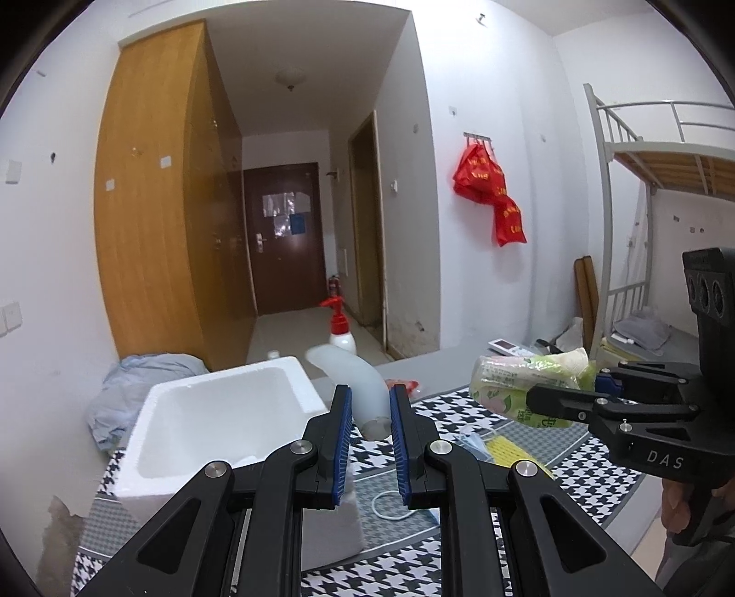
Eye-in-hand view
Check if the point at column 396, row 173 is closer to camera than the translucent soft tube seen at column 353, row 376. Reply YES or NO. NO
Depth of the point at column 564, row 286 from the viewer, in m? 1.830
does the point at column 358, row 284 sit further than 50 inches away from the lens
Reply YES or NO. YES
